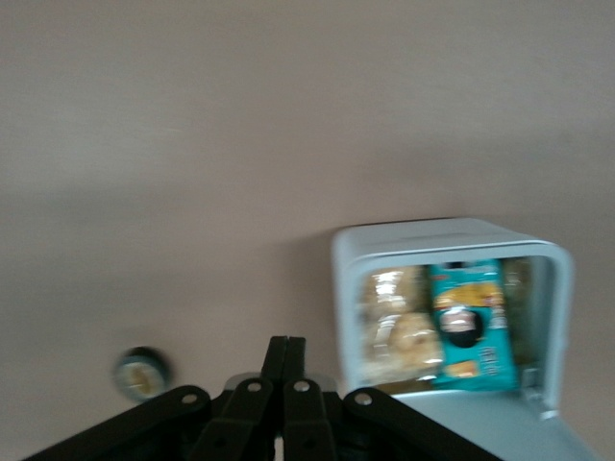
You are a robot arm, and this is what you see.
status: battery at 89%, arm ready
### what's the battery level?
89%

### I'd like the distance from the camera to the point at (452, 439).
Roughly 0.093 metres

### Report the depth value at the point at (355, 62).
Roughly 0.317 metres

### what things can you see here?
a pale container with snack packets inside, a small round dark-rimmed object, and a black gripper

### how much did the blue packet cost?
can't tell from the photo

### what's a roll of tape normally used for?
it's normally used for sticking, sealing or wrapping things.

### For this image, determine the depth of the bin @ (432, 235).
Roughly 0.285 metres

